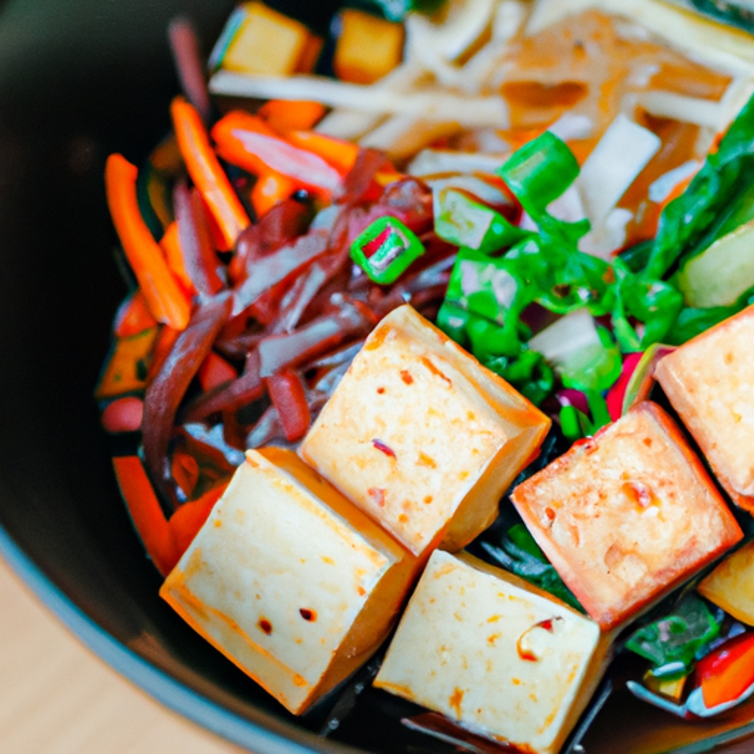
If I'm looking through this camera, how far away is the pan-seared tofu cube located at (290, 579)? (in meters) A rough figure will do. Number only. 0.13
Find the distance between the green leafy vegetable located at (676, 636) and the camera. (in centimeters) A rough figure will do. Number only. 13
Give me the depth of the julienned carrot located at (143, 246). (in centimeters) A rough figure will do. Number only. 15
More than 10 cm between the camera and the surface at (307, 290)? yes
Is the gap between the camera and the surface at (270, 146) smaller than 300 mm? yes
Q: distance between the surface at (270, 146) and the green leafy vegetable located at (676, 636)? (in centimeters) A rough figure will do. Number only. 9
